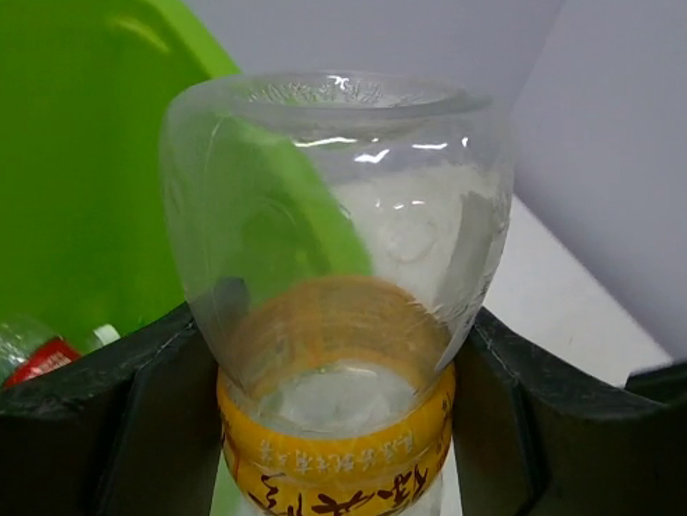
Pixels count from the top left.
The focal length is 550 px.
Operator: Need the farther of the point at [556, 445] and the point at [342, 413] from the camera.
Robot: The point at [342, 413]
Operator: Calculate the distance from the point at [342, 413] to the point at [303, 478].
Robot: 1.4 centimeters
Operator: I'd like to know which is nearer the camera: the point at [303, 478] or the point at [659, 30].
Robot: The point at [303, 478]
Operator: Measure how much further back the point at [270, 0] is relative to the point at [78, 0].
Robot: 22.6 centimeters
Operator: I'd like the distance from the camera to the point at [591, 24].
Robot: 75.0 centimeters
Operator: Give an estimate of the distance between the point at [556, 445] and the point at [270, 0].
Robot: 57.8 centimeters
